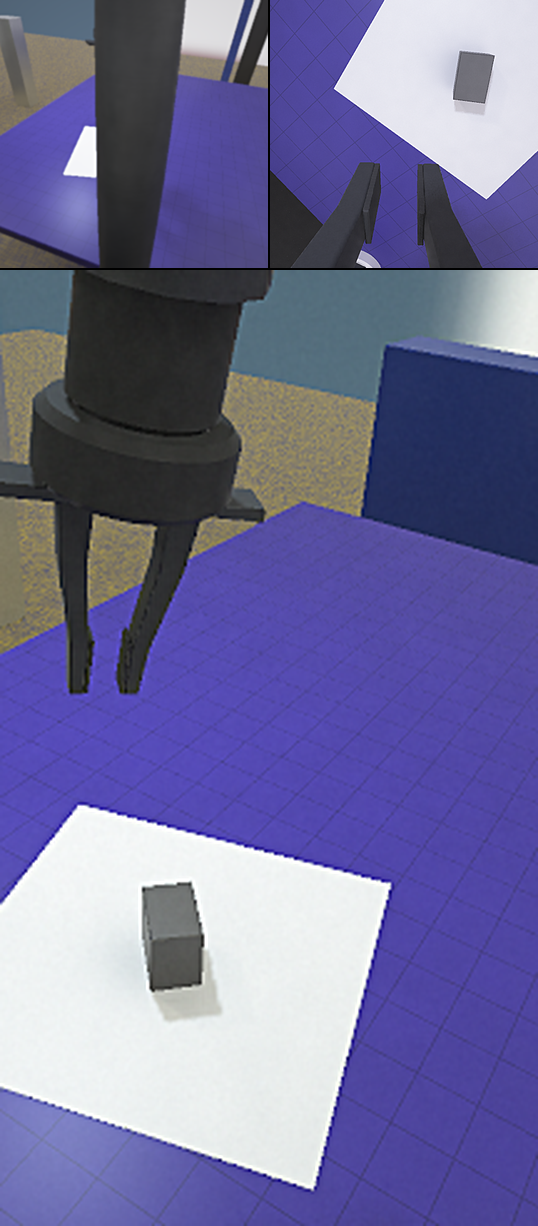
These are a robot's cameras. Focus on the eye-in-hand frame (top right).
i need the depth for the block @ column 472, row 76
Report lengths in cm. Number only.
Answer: 26.2
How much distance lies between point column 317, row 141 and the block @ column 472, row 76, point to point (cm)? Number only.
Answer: 23.3
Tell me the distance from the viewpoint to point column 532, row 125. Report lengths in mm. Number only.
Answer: 314
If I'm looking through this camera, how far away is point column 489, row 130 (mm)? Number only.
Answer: 325
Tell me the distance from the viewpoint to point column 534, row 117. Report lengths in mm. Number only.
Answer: 311
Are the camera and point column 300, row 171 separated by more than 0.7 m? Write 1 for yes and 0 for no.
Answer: 0
